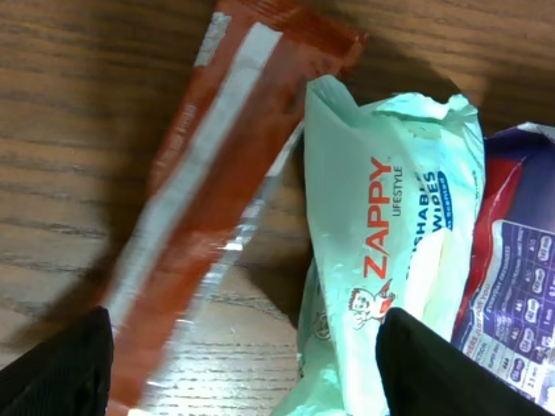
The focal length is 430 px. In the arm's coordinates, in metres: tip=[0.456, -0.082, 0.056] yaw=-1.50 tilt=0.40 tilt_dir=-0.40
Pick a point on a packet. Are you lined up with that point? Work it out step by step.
Packet: pixel (394, 150)
Spot straight below the gripper: (218, 275)
Error right in the image ≈ 0.047 m
Error up in the image ≈ 0.040 m
Image right, in the arm's axes = (cos(yaw), sin(yaw)) = (cos(-1.50), sin(-1.50)) = (0.071, -0.997)
Image up, in the arm's axes = (-sin(yaw), cos(yaw)) = (0.997, 0.071)
Move = error right * image right + error up * image up = 0.047 * (0.071, -0.997) + 0.040 * (0.997, 0.071) = (0.043, -0.044) m
Target = tip + move = (0.456, -0.082) + (0.043, -0.044) = (0.499, -0.126) m
Length of the move = sqrt(0.043^2 + (-0.044)^2) = 0.062 m
Lined up (within 0.02 m)? 0.062 >= 0.02, so no
